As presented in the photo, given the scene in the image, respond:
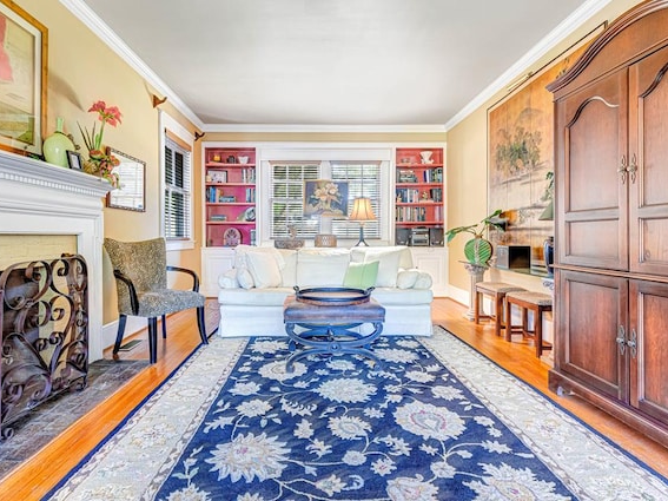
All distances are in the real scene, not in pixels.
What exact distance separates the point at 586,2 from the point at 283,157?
4062mm

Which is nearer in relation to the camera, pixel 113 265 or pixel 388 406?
pixel 388 406

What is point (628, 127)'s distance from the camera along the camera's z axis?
1826 millimetres

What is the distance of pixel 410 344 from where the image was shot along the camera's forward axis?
10.8ft

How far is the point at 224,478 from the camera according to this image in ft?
4.80

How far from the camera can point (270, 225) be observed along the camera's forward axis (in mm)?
5913

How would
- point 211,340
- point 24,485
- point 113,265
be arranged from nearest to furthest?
point 24,485
point 113,265
point 211,340

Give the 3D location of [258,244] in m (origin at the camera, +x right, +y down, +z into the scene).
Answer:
(-1.21, -0.09, 5.86)

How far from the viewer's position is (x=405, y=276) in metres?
3.71

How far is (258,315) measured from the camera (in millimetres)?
3499

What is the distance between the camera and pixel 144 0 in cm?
263

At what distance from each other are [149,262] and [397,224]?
3872 millimetres

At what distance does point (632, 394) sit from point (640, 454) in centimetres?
27

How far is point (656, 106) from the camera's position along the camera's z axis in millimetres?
1701

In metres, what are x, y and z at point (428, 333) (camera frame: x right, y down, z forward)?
(0.90, 0.79, 3.58)

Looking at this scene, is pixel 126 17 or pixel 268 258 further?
pixel 268 258

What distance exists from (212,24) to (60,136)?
1.46 m

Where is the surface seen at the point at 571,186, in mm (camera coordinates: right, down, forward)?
(1383, -371, 2205)

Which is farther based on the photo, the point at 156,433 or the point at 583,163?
the point at 583,163

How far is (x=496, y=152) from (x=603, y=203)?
2.56m

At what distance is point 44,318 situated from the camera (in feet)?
6.69

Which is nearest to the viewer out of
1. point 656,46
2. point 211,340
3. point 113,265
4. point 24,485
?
point 24,485

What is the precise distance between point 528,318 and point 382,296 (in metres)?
1.50
